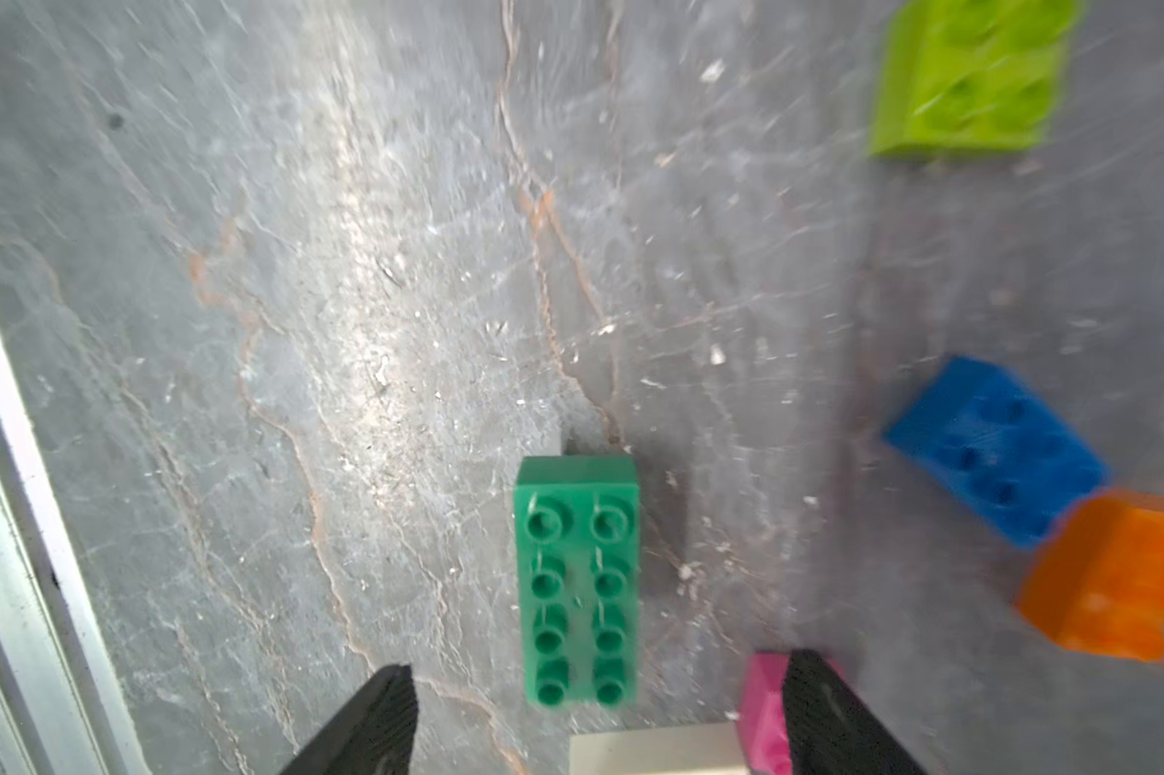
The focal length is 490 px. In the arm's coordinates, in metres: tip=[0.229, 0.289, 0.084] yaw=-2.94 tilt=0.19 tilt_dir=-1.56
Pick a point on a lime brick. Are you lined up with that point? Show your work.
Lime brick: pixel (576, 495)
Where the gripper would land: (585, 592)
Gap right in the image: about -0.003 m
Gap up in the image: about 0.026 m
Image right, in the arm's axes = (cos(yaw), sin(yaw)) = (cos(-2.94), sin(-2.94)) = (-0.980, -0.200)
Image up, in the arm's axes = (-sin(yaw), cos(yaw)) = (0.200, -0.980)
Move = gap right * image right + gap up * image up = -0.003 * (-0.980, -0.200) + 0.026 * (0.200, -0.980) = (0.008, -0.025) m
New position = tip + move = (0.229, 0.289) + (0.008, -0.025) = (0.237, 0.264) m
Length of the move = sqrt(0.008^2 + (-0.025)^2) = 0.026 m
Lined up (within 0.02 m)? 0.026 >= 0.02, so no
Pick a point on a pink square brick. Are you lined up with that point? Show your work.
Pink square brick: pixel (761, 702)
Where the gripper would land: (585, 592)
Gap right in the image: about 0.061 m
Gap up in the image: about -0.056 m
Image right, in the arm's axes = (cos(yaw), sin(yaw)) = (cos(-2.94), sin(-2.94)) = (-0.980, -0.200)
Image up, in the arm's axes = (-sin(yaw), cos(yaw)) = (0.200, -0.980)
Move = gap right * image right + gap up * image up = 0.061 * (-0.980, -0.200) + (-0.056) * (0.200, -0.980) = (-0.071, 0.043) m
New position = tip + move = (0.229, 0.289) + (-0.071, 0.043) = (0.158, 0.332) m
Length of the move = sqrt((-0.071)^2 + 0.043^2) = 0.083 m
Lined up (within 0.02 m)? 0.083 >= 0.02, so no
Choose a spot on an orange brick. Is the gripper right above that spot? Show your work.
Orange brick: pixel (1118, 574)
Where the gripper would land: (585, 592)
Gap right in the image: about 0.167 m
Gap up in the image: about -0.008 m, ignoring height (the point only appears above the landing spot because of the viewpoint)
Image right, in the arm's axes = (cos(yaw), sin(yaw)) = (cos(-2.94), sin(-2.94)) = (-0.980, -0.200)
Image up, in the arm's axes = (-sin(yaw), cos(yaw)) = (0.200, -0.980)
Move = gap right * image right + gap up * image up = 0.167 * (-0.980, -0.200) + (-0.008) * (0.200, -0.980) = (-0.165, -0.026) m
New position = tip + move = (0.229, 0.289) + (-0.165, -0.026) = (0.064, 0.263) m
Length of the move = sqrt((-0.165)^2 + (-0.026)^2) = 0.167 m
Lined up (within 0.02 m)? 0.167 >= 0.02, so no
